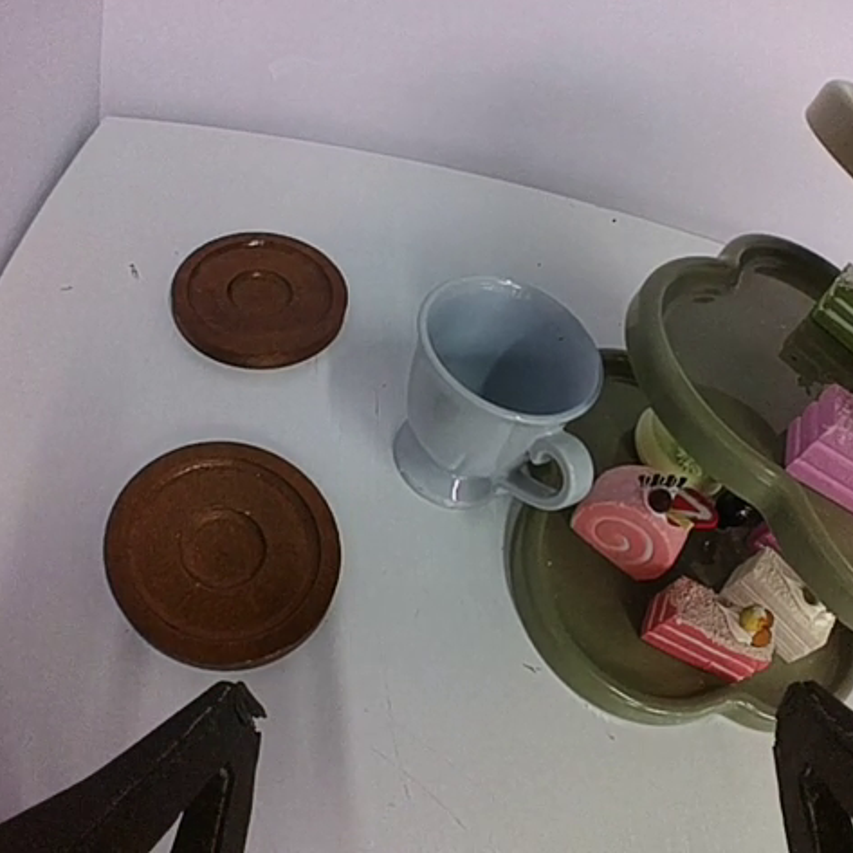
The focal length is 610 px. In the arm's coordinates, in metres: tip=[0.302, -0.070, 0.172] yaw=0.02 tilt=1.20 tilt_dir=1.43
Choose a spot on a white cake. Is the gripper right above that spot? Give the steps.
White cake: at (767, 583)
Going straight down, the gripper lands at: (360, 791)
Offset right in the image ≈ 0.200 m
Offset up in the image ≈ 0.113 m
Image right, in the arm's axes = (cos(yaw), sin(yaw)) = (cos(0.02), sin(0.02)) = (1.000, 0.020)
Image up, in the arm's axes = (-sin(yaw), cos(yaw)) = (-0.020, 1.000)
Move = offset right * image right + offset up * image up = 0.200 * (1.000, 0.020) + 0.113 * (-0.020, 1.000) = (0.198, 0.117) m
Target = tip + move = (0.302, -0.070) + (0.198, 0.117) = (0.500, 0.047) m
Distance to move = sqrt(0.198^2 + 0.117^2) = 0.230 m
Lined up (within 0.02 m)? 0.230 >= 0.02, so no
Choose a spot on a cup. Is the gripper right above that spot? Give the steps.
Cup: at (507, 366)
Going straight down, the gripper lands at: (360, 791)
Offset right in the image ≈ 0.039 m
Offset up in the image ≈ 0.205 m
Image right, in the arm's axes = (cos(yaw), sin(yaw)) = (cos(0.02), sin(0.02)) = (1.000, 0.020)
Image up, in the arm's axes = (-sin(yaw), cos(yaw)) = (-0.020, 1.000)
Move = offset right * image right + offset up * image up = 0.039 * (1.000, 0.020) + 0.205 * (-0.020, 1.000) = (0.035, 0.206) m
Target = tip + move = (0.302, -0.070) + (0.035, 0.206) = (0.337, 0.136) m
Distance to move = sqrt(0.035^2 + 0.206^2) = 0.209 m
Lined up (within 0.02 m)? 0.209 >= 0.02, so no
